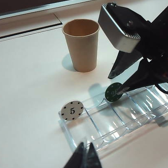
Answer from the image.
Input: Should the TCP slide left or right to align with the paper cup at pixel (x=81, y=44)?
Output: left
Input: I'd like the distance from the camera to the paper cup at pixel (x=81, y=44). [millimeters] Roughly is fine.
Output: 349
